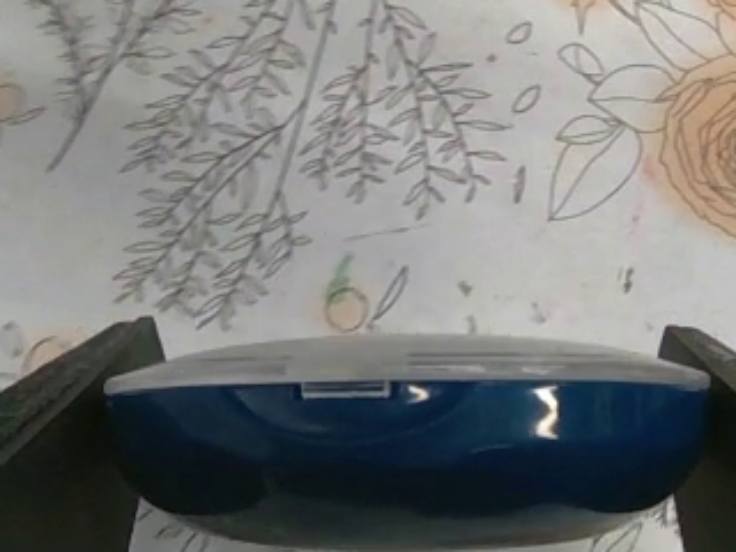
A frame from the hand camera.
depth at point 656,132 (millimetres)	197
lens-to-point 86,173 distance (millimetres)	206
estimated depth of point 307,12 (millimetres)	212
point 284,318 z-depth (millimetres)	194
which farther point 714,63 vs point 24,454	point 714,63
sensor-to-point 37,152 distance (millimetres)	208
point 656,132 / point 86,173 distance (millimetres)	117
